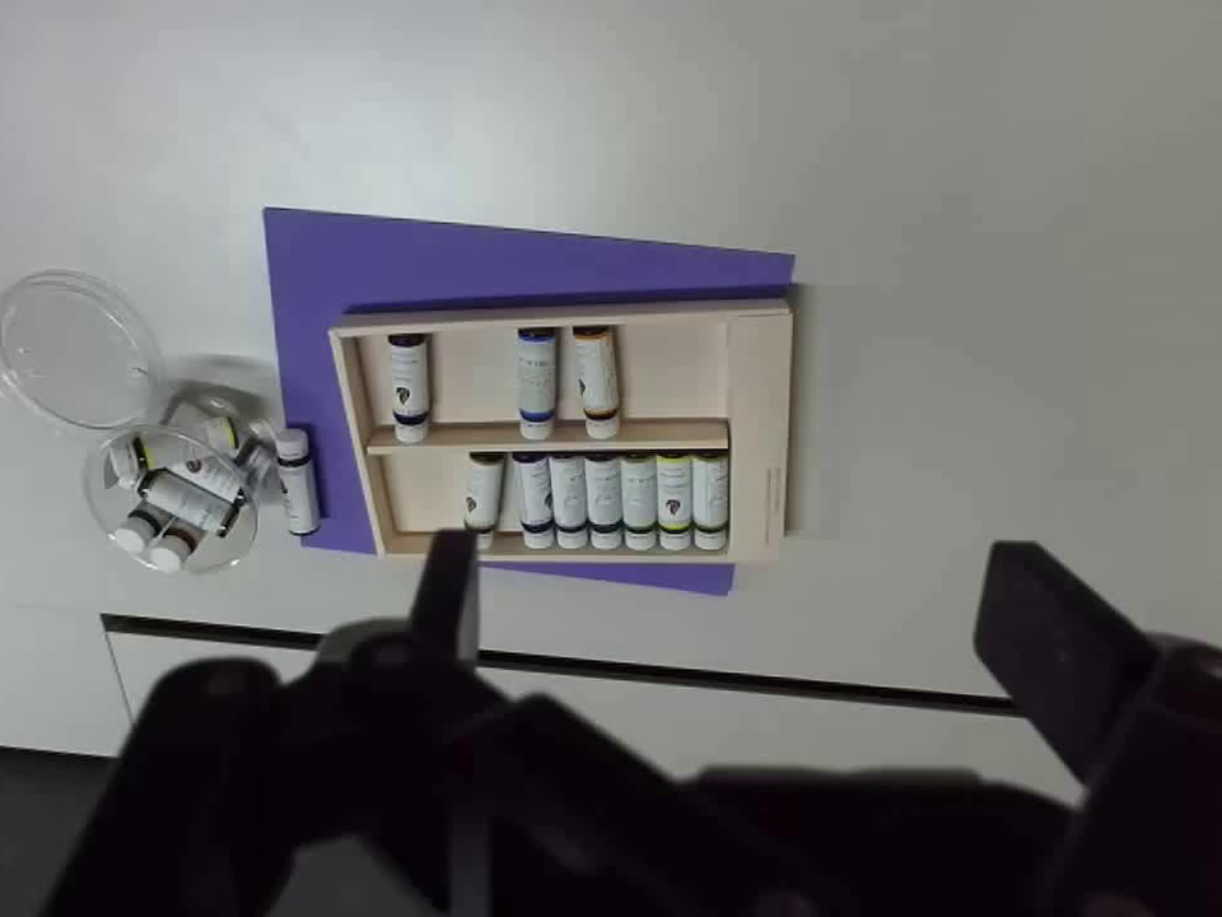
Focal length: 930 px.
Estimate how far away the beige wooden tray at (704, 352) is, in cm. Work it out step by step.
True span ≈ 28.6 cm
Edge pixels: (354, 442), (787, 429)
Apparent span = √((787 − 354)² + (442 − 429)²) = 433 px
Distance from the camera = focal length × true span / apparent span = 930 × 28.6 / 433 = 61.4 cm
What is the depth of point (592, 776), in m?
0.087
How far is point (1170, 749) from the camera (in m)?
0.092
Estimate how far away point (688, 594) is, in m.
0.706
